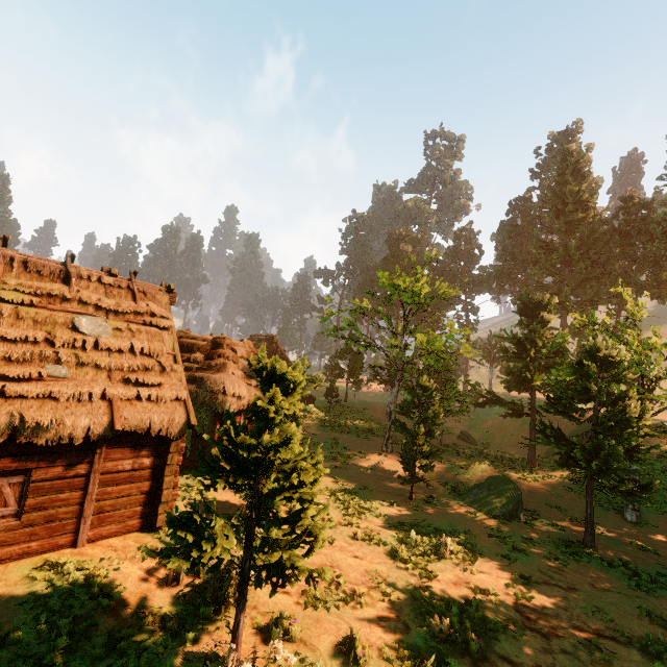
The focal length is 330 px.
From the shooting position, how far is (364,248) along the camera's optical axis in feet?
231

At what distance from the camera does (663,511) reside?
18.2 m

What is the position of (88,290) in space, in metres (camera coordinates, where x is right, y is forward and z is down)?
(-8.46, 11.50, -1.49)

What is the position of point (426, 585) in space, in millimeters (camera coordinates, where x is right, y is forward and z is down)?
(2803, 10023, 7565)

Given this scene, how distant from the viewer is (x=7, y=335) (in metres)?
8.81

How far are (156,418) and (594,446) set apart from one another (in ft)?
52.1

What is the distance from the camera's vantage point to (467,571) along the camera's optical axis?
36.3 feet

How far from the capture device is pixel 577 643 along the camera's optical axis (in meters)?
8.46

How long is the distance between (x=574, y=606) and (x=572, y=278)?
44.2m

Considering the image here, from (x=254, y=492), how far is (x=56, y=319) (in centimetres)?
823

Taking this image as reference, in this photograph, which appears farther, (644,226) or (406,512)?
(644,226)

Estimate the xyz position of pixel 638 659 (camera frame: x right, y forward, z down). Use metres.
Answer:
(7.50, 8.20, 8.01)

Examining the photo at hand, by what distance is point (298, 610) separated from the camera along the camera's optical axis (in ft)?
27.4

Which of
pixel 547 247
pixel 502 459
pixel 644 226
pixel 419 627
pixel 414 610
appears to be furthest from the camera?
pixel 547 247

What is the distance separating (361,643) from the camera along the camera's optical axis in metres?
7.62

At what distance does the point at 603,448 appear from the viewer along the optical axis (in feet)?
41.8

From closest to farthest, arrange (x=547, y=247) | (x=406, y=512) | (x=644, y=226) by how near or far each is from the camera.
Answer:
(x=406, y=512)
(x=644, y=226)
(x=547, y=247)

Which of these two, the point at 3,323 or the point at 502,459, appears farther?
the point at 502,459

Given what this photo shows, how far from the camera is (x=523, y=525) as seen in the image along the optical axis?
15461 millimetres

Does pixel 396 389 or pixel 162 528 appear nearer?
pixel 162 528

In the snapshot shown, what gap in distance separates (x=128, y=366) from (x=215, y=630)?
7.38 meters

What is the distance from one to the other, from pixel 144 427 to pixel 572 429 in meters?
32.9

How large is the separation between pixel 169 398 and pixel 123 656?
5958 mm
